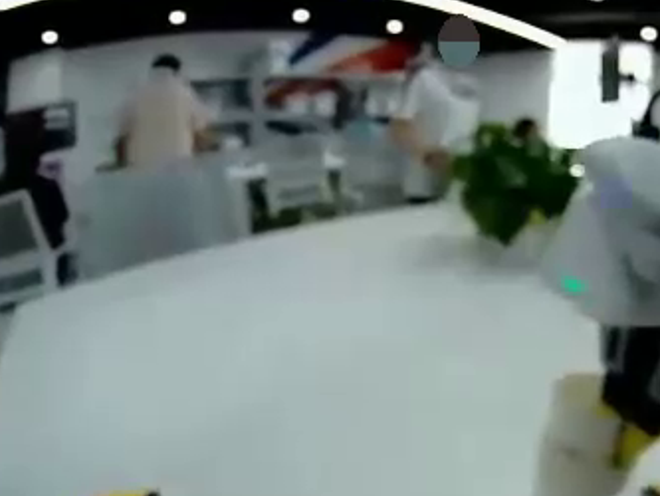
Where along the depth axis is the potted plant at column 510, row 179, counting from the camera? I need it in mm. Roughly 739 mm.
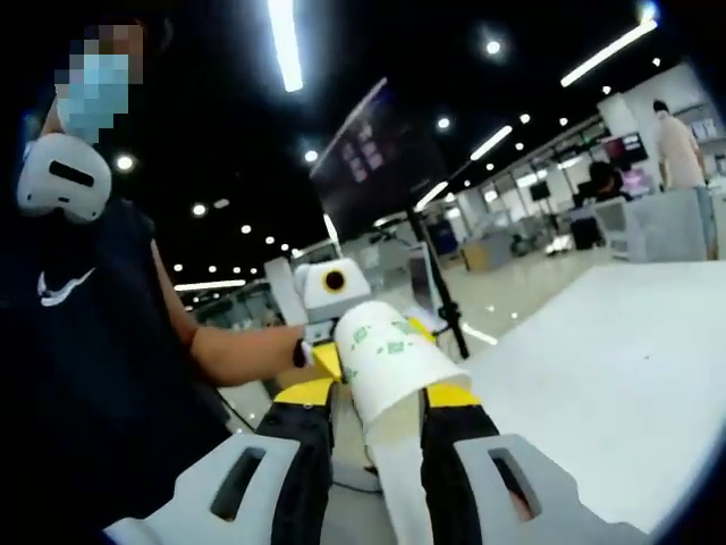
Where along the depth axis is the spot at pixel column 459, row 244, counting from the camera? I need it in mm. Roughly 5908 mm.
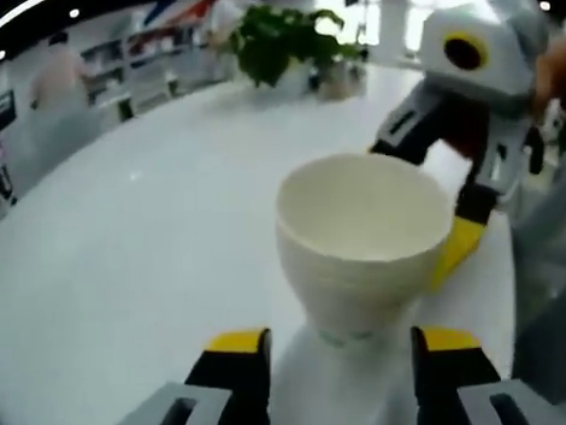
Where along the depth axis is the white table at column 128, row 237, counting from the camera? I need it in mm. Roughly 282 mm.
